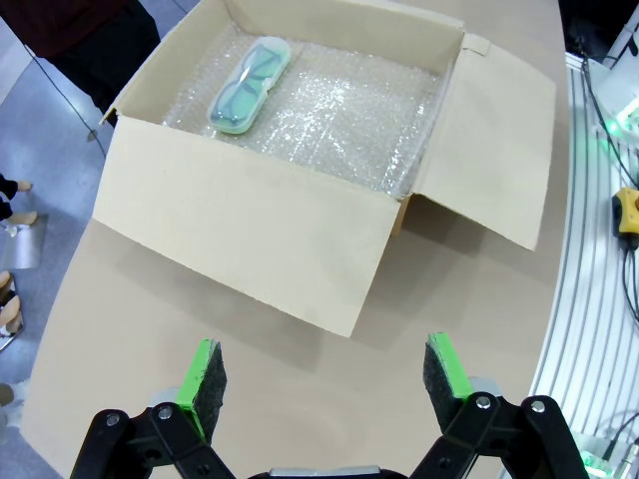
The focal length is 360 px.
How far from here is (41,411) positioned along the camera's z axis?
360 millimetres

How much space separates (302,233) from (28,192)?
2.261 meters

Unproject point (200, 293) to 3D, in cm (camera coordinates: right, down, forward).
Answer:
(-13.4, 5.5, 39.1)

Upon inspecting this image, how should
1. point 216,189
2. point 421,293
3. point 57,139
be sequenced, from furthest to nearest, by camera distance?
point 57,139 > point 421,293 > point 216,189

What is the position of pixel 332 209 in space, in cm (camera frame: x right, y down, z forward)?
(1.2, -3.1, 31.3)

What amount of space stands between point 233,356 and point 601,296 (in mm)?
577

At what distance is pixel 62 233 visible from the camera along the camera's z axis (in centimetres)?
157.0

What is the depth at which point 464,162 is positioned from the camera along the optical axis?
0.304 meters

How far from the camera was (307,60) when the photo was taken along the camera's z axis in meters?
0.478

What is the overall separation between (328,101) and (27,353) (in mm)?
1911

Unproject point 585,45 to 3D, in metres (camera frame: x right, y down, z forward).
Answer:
(1.213, -0.910, 1.134)

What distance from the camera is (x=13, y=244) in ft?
5.165

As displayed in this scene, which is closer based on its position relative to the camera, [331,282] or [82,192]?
[331,282]

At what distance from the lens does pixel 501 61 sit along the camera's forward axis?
344 mm

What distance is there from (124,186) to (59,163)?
1944 mm

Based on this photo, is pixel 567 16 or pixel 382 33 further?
pixel 567 16

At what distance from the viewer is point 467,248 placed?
37.8 centimetres

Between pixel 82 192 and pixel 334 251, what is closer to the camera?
pixel 334 251

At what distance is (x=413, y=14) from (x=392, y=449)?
497 mm

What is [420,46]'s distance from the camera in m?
0.413

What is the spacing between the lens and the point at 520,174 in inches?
12.05

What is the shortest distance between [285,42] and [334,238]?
1.059ft

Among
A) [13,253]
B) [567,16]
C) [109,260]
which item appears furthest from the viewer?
[13,253]
